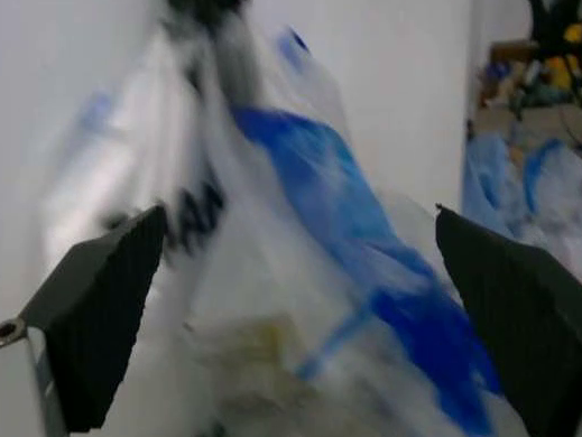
Question: Estimate the distance between the camera and pixel (x=38, y=147).
[A] 42.5 centimeters
[B] 69.4 centimeters
[C] 15.9 centimeters
[D] 26.0 centimeters
Answer: [D]

Question: Of pixel (x=197, y=425) and pixel (x=408, y=92), which lies nearer to the camera?
[A] pixel (x=197, y=425)
[B] pixel (x=408, y=92)
Answer: [A]

Question: From the camera, how far is pixel (x=155, y=170)?
[A] 12.7 centimeters
[B] 5.9 centimeters
[C] 27.0 centimeters
Answer: [C]

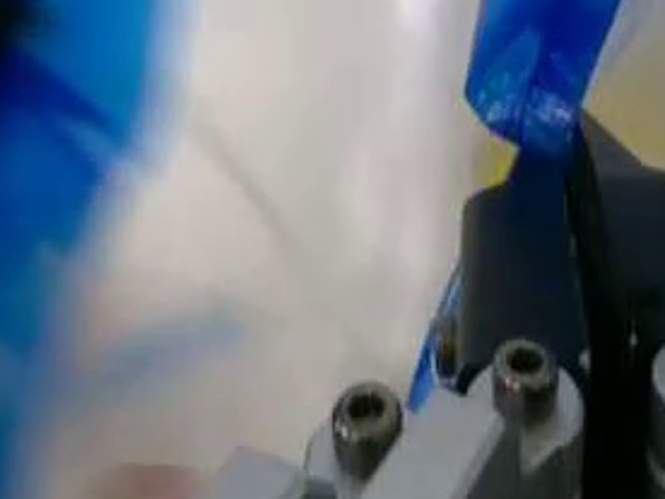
Question: Estimate the distance between the camera and pixel (x=605, y=184).
[A] 11.3 centimeters
[B] 5.4 centimeters
[C] 2.6 centimeters
Answer: [A]

Question: From the camera, how far is pixel (x=548, y=87)?
[A] 4.6 centimeters
[B] 18.3 centimeters
[C] 7.3 centimeters
[D] 11.5 centimeters
Answer: [D]

